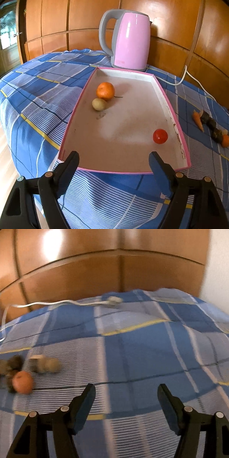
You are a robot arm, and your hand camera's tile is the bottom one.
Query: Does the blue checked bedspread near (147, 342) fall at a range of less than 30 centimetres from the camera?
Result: Yes
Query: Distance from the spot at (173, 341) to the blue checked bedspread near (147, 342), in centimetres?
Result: 4.9 centimetres
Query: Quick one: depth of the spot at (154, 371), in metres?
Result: 0.165 metres
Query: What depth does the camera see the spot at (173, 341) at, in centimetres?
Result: 19.5 centimetres
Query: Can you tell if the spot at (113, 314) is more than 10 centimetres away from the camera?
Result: Yes
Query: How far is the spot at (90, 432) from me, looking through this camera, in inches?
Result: 4.3 inches
